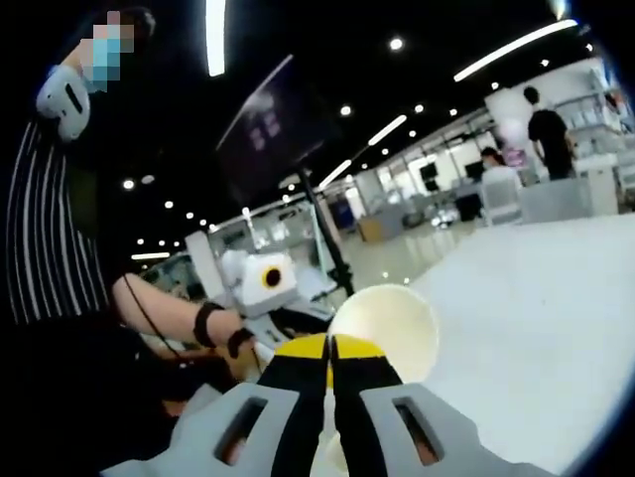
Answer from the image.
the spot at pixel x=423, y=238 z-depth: 4466mm
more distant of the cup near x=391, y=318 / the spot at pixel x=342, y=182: the spot at pixel x=342, y=182
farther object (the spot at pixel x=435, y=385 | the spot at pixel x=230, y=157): the spot at pixel x=230, y=157
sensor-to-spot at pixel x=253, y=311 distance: 225mm
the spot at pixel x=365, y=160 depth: 5499mm
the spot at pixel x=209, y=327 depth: 254mm
